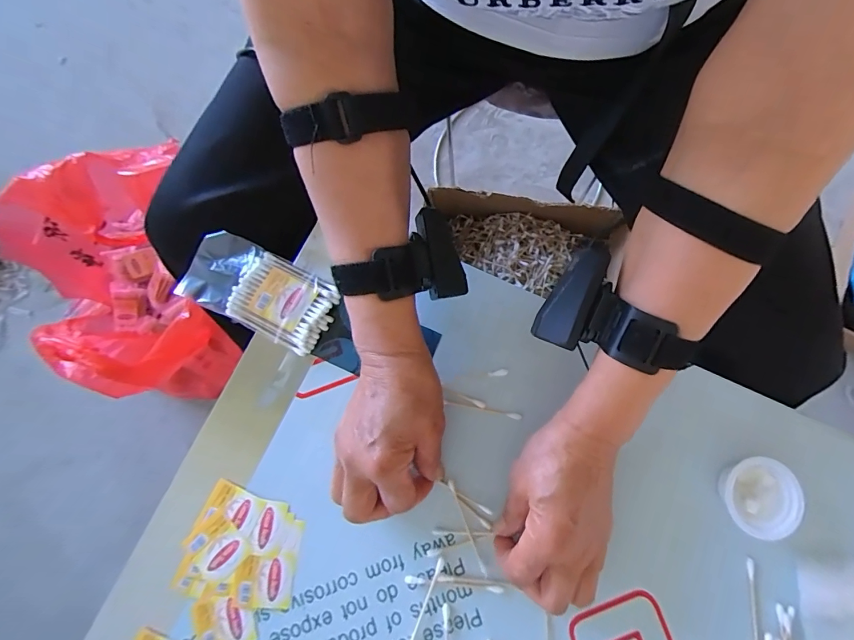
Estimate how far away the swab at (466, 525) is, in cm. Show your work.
Edge pixels: (448, 479), (487, 576)
Physical span: about 8.1 cm
Apparent span = sqrt((487 - 448)^2 + (576 - 479)^2) = 105 px
Focal length: about 420 px
Distance from the camera = focal length * physical span / apparent span = 420 * 8.1 / 105 = 32.4 cm
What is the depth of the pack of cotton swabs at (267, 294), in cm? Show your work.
Edge pixels: (194, 255), (331, 323)
Physical span: about 12.8 cm
Apparent span = sqrt((331 - 194)^2 + (323 - 255)^2) = 153 px
Distance from the camera = focal length * physical span / apparent span = 420 * 12.8 / 153 = 35.1 cm
